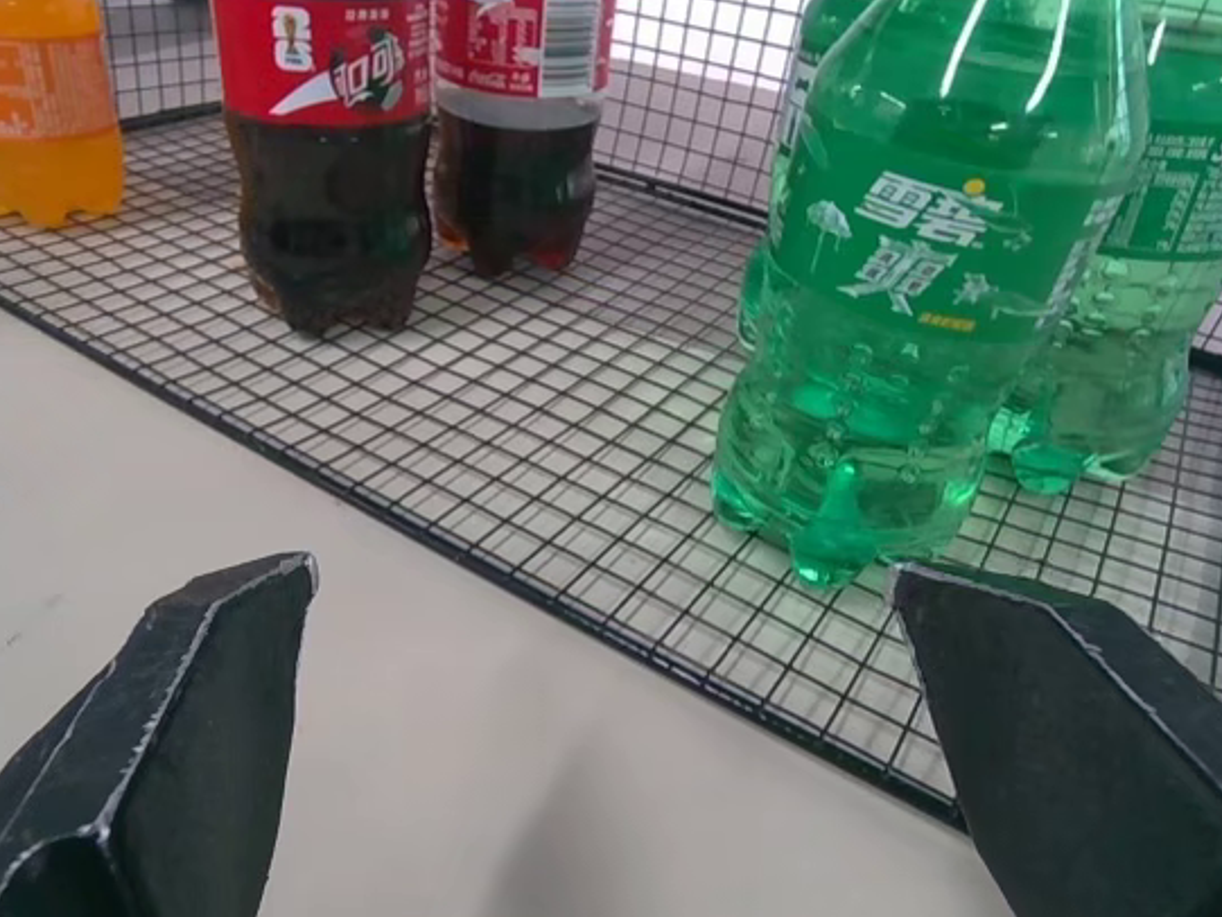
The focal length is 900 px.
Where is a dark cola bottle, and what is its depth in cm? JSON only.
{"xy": [324, 28], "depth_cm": 24.2}
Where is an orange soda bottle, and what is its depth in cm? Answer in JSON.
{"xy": [1, 16], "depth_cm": 29.4}
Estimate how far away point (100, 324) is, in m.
0.289
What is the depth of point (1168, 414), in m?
0.252
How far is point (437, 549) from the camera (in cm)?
21.4
